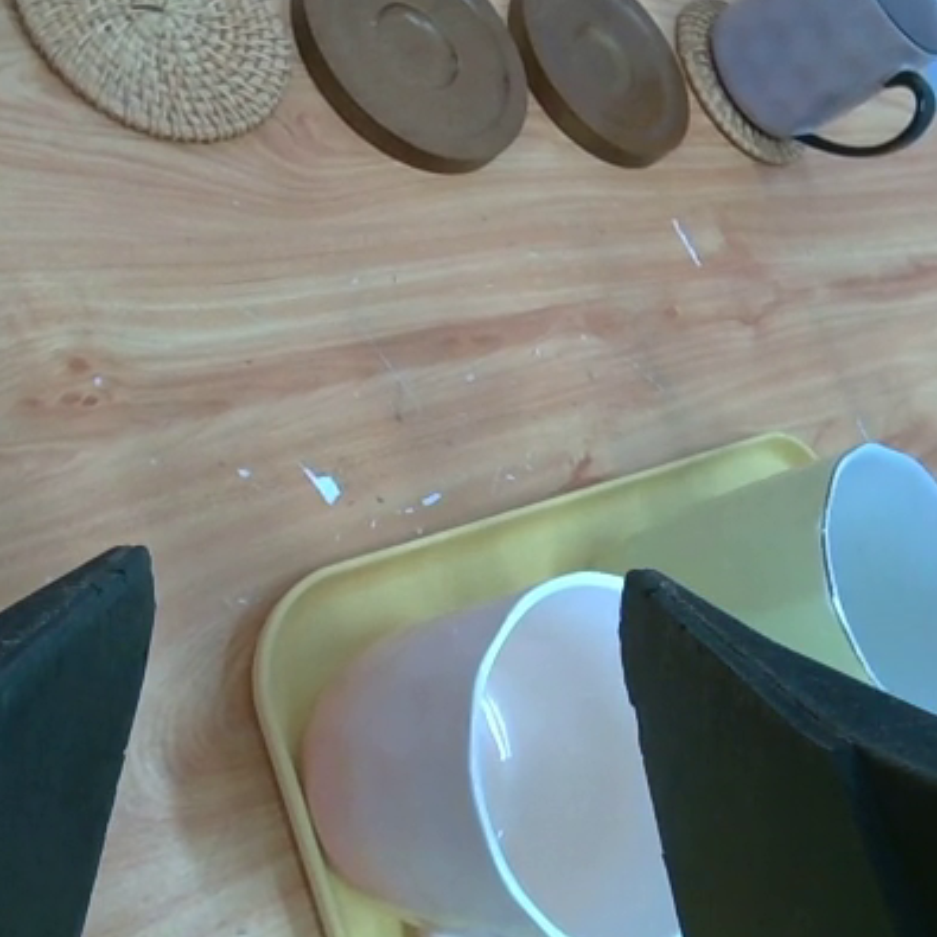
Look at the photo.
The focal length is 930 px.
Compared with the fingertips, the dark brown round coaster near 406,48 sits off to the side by 0.2cm to the right.
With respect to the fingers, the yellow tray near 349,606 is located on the left.
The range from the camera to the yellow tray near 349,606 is 29.0cm.
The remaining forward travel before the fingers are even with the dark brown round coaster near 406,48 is 29.0cm.
